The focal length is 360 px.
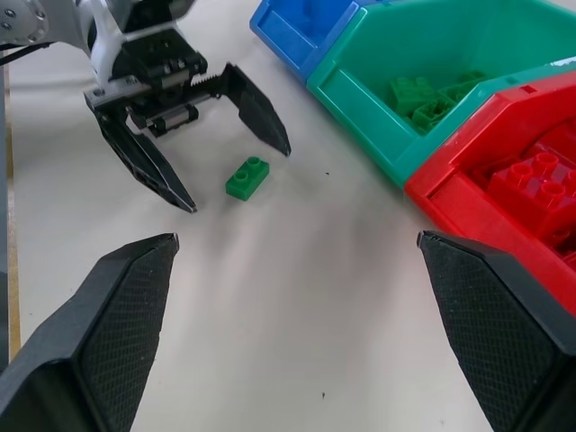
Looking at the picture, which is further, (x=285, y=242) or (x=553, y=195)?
(x=285, y=242)

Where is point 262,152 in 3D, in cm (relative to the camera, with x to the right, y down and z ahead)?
(-1.6, -4.7, 26.7)

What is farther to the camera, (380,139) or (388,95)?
(388,95)

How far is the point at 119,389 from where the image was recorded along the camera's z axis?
0.066 m

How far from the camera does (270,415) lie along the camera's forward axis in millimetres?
160

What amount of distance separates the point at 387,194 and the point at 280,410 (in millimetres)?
155

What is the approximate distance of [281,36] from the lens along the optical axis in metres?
0.294

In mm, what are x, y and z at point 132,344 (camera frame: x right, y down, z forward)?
(-30, 26, 71)

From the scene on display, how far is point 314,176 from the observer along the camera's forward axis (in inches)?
10.19

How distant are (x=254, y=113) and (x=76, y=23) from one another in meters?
0.131

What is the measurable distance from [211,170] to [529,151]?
19.7 cm

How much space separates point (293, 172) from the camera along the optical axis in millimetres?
259

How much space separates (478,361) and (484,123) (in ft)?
0.409

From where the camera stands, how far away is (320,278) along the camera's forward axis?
206 mm

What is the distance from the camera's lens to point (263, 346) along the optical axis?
0.595 ft

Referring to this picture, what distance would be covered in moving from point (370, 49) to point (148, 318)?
23.0 centimetres

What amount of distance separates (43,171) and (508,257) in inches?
10.86

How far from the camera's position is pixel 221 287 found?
20.3 centimetres

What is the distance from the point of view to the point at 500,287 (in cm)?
6.8

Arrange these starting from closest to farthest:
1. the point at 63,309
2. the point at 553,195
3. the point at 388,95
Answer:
the point at 63,309, the point at 553,195, the point at 388,95

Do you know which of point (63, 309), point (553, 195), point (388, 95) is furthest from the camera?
point (388, 95)

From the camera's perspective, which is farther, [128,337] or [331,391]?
[331,391]

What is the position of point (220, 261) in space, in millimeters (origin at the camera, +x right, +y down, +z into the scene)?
(-38, 28, 214)
